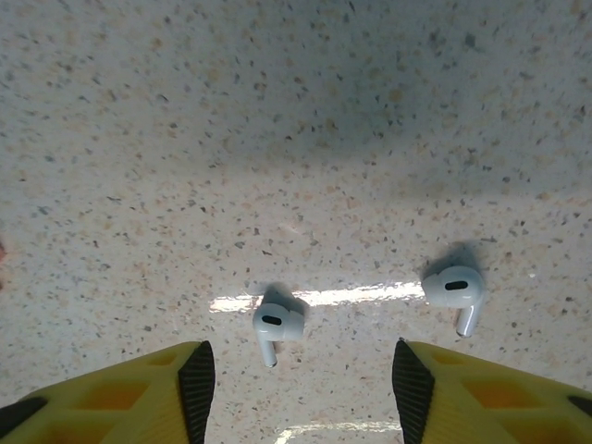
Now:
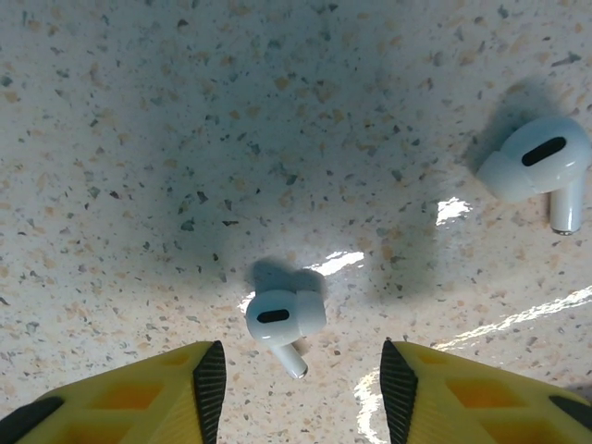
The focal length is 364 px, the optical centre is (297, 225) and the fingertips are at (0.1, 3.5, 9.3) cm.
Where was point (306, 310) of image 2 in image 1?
[292, 324]
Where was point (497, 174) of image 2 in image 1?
[431, 287]
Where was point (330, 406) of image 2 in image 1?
[279, 397]
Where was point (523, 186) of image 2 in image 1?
[441, 299]
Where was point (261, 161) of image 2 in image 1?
[300, 226]
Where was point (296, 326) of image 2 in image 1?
[282, 331]
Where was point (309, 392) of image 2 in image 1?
[269, 381]
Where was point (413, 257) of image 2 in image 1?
[370, 316]
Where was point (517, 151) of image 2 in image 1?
[445, 279]
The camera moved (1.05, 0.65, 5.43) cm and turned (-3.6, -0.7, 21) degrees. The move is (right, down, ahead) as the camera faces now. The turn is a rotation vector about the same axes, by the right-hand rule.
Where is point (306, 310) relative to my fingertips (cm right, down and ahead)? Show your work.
In image 1: (292, 324)
Lens distortion: small
Corrected for the turn = (292, 324) rotated by (3.6, 0.7, -21) degrees = (328, 295)
Shift in x = 328 − 306 = 22 px
Pixels from centre = 328 − 297 = 31 px
Depth = (focal length × move right − pixels from centre × move ahead) / shift = (364 × 1.05 − 31 × 5.43) / 22 = (382.2 − 168.33) / 22 = 213.87 / 22 = 9.7 cm
Right of the camera = (x − centre x) × depth / focal length = (306 − 297) × 9.7 / 364 = 0.2 cm
Down from the camera = (y − centre y) × depth / focal length = (310 − 225) × 9.7 / 364 = 2.3 cm
From the fingertips = (right, down, depth) − fingertips = (0.2, 2.3, 9.7) − (0.1, 3.5, 9.3) = (0.1, -1.2, 0.4) cm
Would closing now pinch that exact spot? maybe
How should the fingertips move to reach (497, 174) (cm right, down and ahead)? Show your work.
In image 1: (431, 287)
Lens distortion: small
Corrected for the turn = (431, 287) rotated by (3.6, 0.7, -21) degrees = (445, 212)
Shift in x = 445 − 497 = -52 px
Pixels from centre = 445 − 297 = 148 px
Depth = (focal length × move right − pixels from centre × move ahead) / shift = (364 × 1.05 − 148 × 5.43) / (-52) = (382.2 − 803.64) / (-52) = -421.44 / (-52) = 8.1 cm
Right of the camera = (x − centre x) × depth / focal length = (497 − 297) × 8.1 / 364 = 4.5 cm
Down from the camera = (y − centre y) × depth / focal length = (174 − 225) × 8.1 / 364 = -1.1 cm
From the fingertips = (right, down, depth) − fingertips = (4.5, -1.1, 8.1) − (0.1, 3.5, 9.3) = (4.4, -4.6, -1.2) cm
Would closing now pinch that exact spot? no
